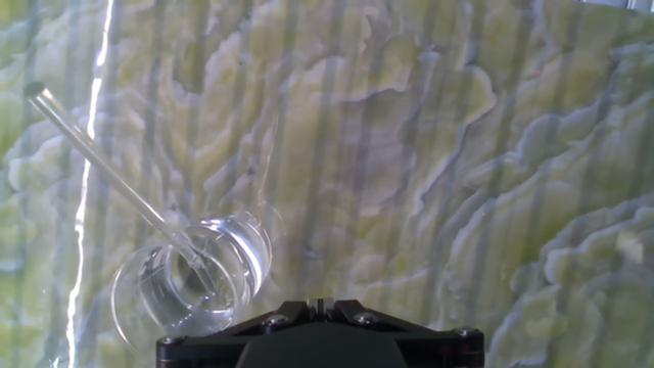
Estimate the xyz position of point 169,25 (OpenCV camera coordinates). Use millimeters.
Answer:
(-144, -138, 414)

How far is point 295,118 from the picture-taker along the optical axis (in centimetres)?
41.7

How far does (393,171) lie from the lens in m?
0.416

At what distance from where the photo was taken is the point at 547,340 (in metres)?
0.425

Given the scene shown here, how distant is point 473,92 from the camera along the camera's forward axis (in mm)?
402

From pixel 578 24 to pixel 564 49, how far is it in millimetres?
23

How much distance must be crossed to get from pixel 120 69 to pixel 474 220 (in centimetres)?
34.9

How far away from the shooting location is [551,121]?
40.0 cm

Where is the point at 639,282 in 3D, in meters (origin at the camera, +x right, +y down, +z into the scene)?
(0.275, 0.092, 0.412)

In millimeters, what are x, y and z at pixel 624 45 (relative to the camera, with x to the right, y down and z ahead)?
(247, -113, 389)

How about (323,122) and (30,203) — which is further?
(30,203)

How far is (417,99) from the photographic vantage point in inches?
16.00

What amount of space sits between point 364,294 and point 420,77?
0.671 ft

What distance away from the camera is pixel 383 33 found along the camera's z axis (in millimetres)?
402

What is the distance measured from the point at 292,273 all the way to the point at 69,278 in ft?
0.719

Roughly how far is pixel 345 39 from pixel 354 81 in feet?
0.120

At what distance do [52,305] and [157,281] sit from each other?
11.8 cm

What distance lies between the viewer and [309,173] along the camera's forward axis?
1.384 feet

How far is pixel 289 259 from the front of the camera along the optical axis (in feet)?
1.423

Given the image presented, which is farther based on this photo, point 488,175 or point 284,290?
point 284,290

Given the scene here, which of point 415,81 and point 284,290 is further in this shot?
point 284,290
